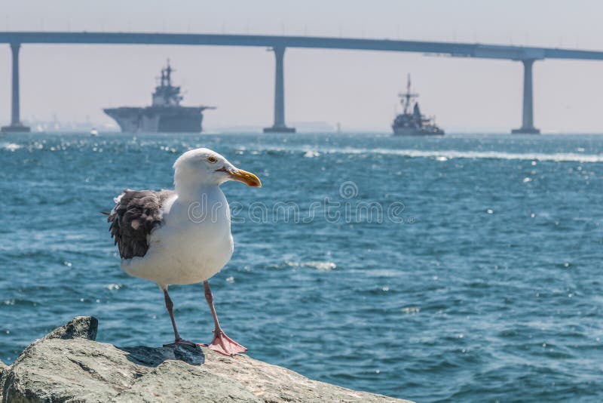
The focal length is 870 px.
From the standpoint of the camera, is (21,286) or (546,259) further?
(546,259)

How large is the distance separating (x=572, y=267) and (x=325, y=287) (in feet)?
18.8

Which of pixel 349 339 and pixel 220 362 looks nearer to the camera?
pixel 220 362

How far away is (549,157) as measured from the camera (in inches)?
2894

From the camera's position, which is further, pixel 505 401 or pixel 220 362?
pixel 505 401

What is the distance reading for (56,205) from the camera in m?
28.0

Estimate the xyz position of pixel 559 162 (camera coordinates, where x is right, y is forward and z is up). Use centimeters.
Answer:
(1907, 6400, 287)

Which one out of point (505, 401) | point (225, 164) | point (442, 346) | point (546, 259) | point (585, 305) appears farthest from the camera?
point (546, 259)

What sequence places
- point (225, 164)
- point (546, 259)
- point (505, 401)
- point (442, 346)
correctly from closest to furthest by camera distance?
1. point (225, 164)
2. point (505, 401)
3. point (442, 346)
4. point (546, 259)

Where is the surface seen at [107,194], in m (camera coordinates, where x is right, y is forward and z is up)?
(-7.36, 32.84, 0.27)

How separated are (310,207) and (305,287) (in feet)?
49.6

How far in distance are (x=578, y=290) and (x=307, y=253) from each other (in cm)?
602

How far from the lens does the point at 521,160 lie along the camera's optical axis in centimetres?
6656

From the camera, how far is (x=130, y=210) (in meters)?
4.67

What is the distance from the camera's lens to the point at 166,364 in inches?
151

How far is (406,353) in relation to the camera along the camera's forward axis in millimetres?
11000

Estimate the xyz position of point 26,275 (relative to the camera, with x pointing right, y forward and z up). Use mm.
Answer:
(-4860, 15328, -1313)

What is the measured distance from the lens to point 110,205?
27812 millimetres

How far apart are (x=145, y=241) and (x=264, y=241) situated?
16032 mm

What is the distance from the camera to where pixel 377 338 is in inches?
459

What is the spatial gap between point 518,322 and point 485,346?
132 centimetres

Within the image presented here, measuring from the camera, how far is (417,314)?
13.0m

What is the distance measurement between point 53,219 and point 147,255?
66.7ft
